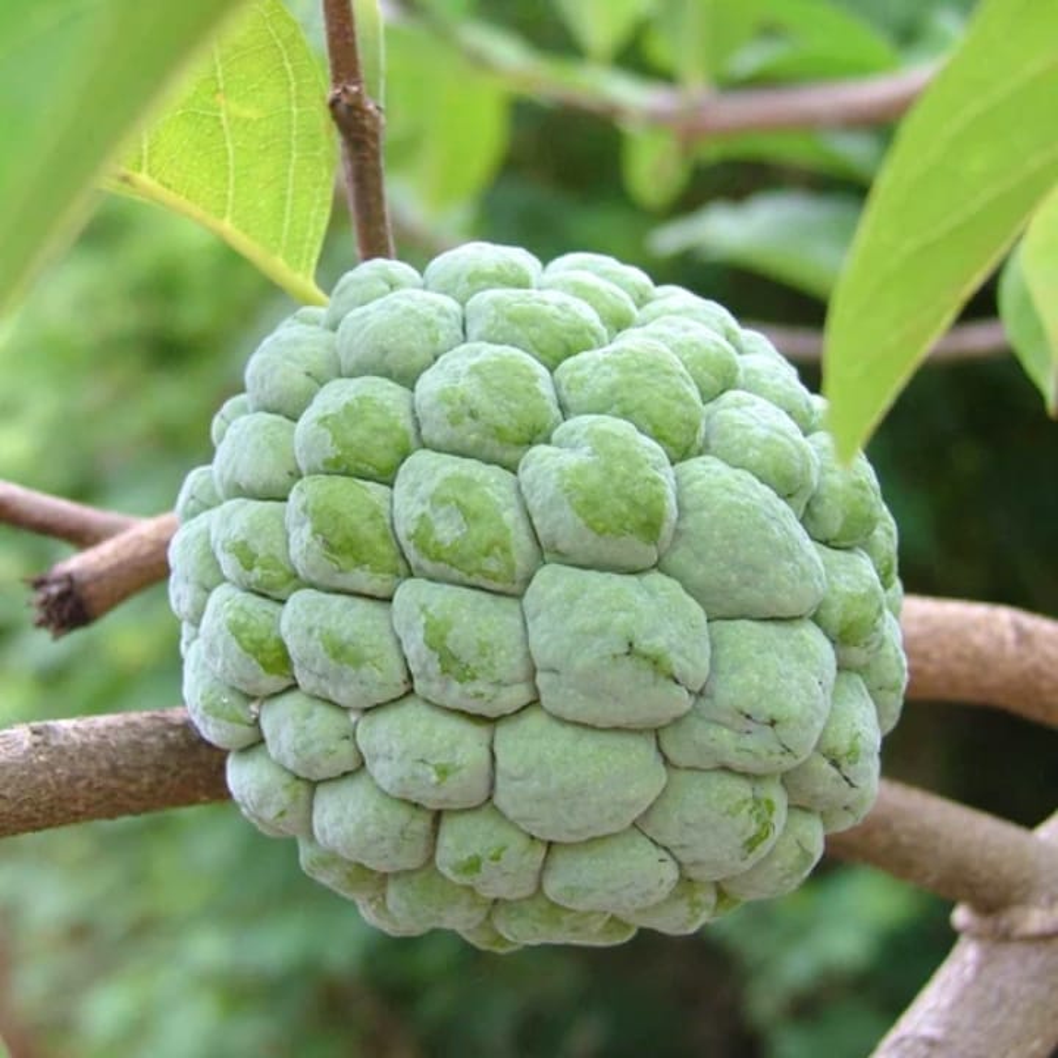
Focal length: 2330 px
Which is at less depth: the yellow-green leaf at <654, 165> or the surface at <281, 253>? Answer: the surface at <281, 253>
Depth of the green leaf at <770, 235> from the viewer in mm? Say it as you would aloud. Answer: four hundred ninety-three millimetres
From the camera, how far is the sugar apple in mm? Say it as you would aloud. Answer: two hundred sixty-seven millimetres
depth check: the surface at <513, 438> vs the surface at <675, 11>, which is farther Answer: the surface at <675, 11>
What distance is the surface at <728, 476> from the camera at in mm? Say it as you would aloud. Answer: two hundred seventy-one millimetres
